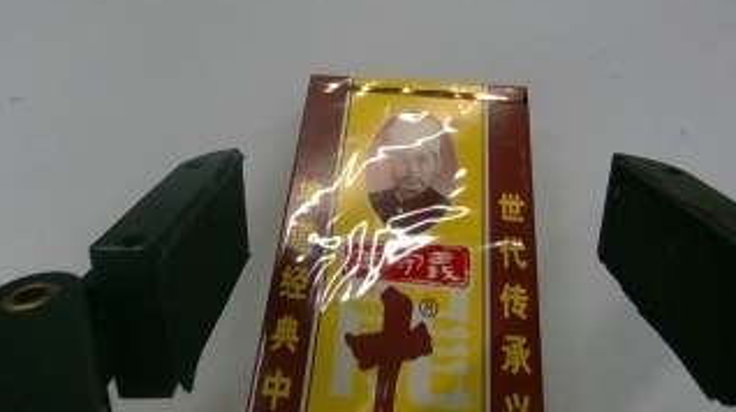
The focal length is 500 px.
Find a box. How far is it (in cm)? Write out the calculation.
Position in the image: (401, 346)
Edge pixels: (278, 253), (535, 253)
Span in the image = 535 - 278 = 257 px
Actual span ≈ 5.7 cm
Distance = focal length × actual span / span in the image = 500 × 5.7 / 257 = 11.1 cm
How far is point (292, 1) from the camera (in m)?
0.18
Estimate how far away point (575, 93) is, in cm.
16.0
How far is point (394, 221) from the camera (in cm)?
11.6
